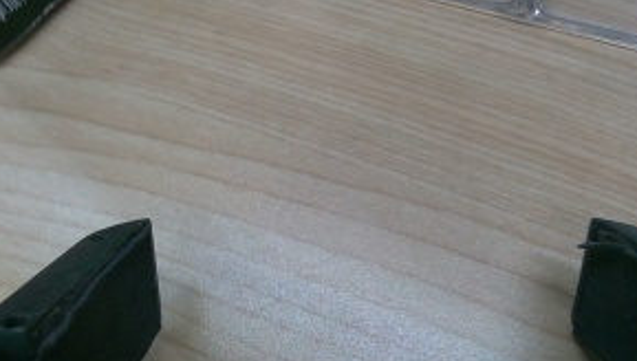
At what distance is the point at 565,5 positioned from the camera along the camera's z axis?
0.468ft

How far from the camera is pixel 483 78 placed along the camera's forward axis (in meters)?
0.13

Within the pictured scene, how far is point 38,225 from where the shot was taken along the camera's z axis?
11.8 cm

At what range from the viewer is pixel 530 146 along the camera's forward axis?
0.12 m

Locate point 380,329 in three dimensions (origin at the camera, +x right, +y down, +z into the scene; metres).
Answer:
(0.013, 0.032, 0.101)

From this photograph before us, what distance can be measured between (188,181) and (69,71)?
0.05m

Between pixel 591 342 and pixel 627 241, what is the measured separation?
3.1 cm

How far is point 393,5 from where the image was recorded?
146 mm

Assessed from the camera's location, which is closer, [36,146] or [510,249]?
[510,249]

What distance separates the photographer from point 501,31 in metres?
0.14

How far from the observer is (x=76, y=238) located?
0.12m

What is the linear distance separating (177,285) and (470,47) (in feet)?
0.33

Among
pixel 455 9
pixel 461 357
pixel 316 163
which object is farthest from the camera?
pixel 455 9

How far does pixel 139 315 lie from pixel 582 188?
0.10 metres

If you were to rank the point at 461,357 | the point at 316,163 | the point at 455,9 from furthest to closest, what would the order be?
1. the point at 455,9
2. the point at 316,163
3. the point at 461,357

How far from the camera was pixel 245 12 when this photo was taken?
0.15 metres

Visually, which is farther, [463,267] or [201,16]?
[201,16]

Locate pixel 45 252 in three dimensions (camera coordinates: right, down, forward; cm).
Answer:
(-6.5, 1.7, 11.4)

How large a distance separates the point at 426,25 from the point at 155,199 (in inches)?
3.54

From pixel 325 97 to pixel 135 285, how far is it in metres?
0.07

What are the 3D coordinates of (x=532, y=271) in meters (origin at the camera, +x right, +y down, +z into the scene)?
(0.048, 0.020, 0.105)

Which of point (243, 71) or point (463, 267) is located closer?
point (463, 267)

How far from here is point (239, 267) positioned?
0.359 ft
